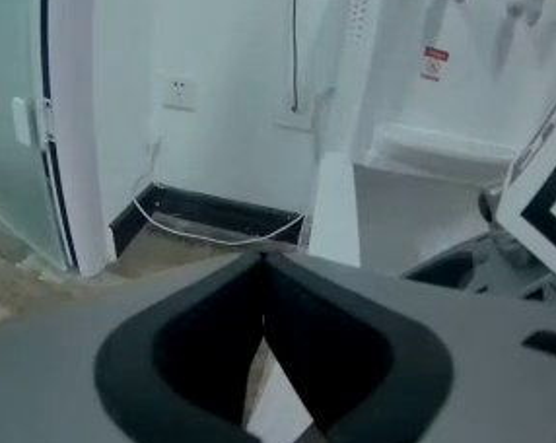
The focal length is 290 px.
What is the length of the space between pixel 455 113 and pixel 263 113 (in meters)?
0.410

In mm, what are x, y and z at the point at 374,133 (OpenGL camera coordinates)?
(129, 110, -368)

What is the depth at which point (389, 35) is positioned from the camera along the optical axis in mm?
291

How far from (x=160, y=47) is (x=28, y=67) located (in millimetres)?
315

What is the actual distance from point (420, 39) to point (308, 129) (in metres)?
0.362

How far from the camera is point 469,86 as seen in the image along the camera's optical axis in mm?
341

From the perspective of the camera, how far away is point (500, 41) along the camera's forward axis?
0.982ft

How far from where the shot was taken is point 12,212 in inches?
22.79

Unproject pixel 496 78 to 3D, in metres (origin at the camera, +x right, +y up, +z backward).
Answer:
(0.313, 0.172, -0.330)

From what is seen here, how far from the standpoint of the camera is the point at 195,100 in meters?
0.634

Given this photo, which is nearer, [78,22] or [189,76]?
[78,22]

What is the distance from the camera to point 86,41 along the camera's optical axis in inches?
14.14

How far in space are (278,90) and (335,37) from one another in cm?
16.9

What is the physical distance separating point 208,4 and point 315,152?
42.3cm

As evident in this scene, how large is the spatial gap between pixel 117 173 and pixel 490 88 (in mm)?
723

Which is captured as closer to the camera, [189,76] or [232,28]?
[232,28]

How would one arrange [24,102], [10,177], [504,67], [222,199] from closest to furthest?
[504,67], [24,102], [10,177], [222,199]

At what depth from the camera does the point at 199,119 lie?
26.20 inches

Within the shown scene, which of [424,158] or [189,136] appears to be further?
[189,136]

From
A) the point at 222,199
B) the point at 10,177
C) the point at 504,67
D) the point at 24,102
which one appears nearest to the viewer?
the point at 504,67

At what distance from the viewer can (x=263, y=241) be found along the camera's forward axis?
84.5cm

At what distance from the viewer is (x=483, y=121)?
0.367 m

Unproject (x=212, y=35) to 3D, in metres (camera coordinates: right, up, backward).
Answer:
(-0.141, 0.394, -0.534)
